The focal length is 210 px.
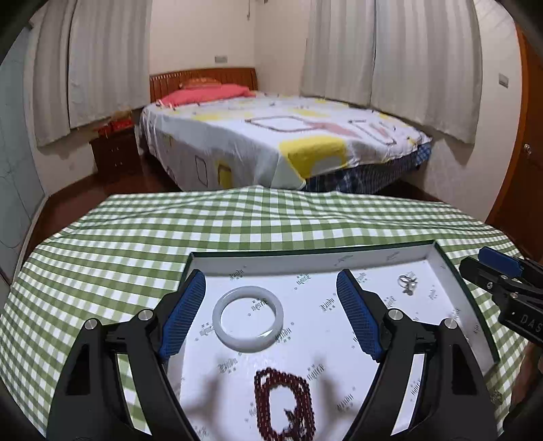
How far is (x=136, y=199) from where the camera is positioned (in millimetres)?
407

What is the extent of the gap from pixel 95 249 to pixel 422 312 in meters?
0.48

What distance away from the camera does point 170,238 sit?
10.98 inches

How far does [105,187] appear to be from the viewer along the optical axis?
1.46m

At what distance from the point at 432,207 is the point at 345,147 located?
0.28m

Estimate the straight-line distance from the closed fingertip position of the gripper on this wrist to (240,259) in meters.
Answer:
0.10

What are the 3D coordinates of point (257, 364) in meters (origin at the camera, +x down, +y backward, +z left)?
(0.128, -0.152, 0.013)

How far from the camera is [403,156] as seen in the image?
86.9 centimetres

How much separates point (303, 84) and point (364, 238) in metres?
2.04

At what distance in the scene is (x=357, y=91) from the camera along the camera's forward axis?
53.98 inches

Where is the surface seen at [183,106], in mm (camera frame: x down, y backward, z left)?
(-942, -1455, 741)

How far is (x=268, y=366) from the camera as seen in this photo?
151mm

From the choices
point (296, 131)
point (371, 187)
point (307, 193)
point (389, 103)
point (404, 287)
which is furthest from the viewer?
point (389, 103)

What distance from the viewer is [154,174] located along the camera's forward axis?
163.1 cm

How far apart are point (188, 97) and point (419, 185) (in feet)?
6.90

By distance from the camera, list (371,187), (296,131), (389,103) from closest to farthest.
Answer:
(296,131), (371,187), (389,103)

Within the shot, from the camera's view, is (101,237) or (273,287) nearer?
(273,287)

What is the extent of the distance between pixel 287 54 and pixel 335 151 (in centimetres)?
212.0

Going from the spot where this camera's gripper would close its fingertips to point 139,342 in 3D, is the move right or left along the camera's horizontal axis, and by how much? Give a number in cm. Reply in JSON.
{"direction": "left", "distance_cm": 4.7}

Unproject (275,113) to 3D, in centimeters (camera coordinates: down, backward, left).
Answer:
(-44.7, -80.5, -1.6)

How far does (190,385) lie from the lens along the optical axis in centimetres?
12.9

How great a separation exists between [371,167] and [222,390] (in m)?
0.74

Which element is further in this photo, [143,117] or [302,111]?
[143,117]

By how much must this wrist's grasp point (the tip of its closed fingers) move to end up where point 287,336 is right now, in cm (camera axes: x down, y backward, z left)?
(7.6, -4.6, -1.5)

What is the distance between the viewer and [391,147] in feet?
2.51

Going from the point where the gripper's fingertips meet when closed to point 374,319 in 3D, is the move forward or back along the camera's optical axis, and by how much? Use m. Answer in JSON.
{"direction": "back", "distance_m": 0.059}

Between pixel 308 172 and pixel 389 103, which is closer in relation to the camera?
pixel 308 172
